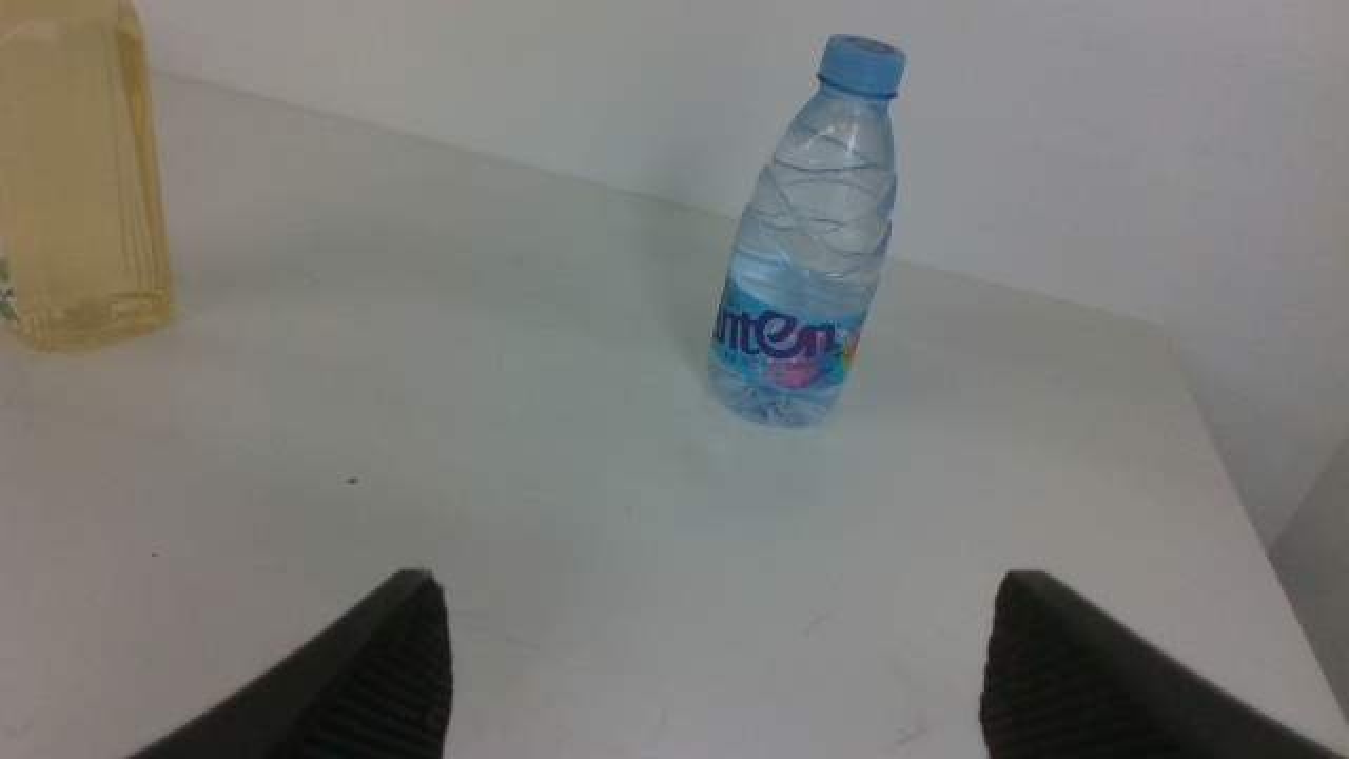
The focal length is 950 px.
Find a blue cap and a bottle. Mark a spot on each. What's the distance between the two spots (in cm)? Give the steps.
Blue cap: at (858, 64), depth: about 35.5 cm
Bottle: at (812, 235), depth: about 38.0 cm
Offset across the image: about 6.1 cm
Depth offset = 38.0 - 35.5 = 2.5 cm
Straight-line distance = sqrt(offset across the image^2 + depth offset^2) = sqrt(6.1^2 + 2.5^2) = 6.6 cm
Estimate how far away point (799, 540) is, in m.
0.369
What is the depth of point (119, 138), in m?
0.363
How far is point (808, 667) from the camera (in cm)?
31.5
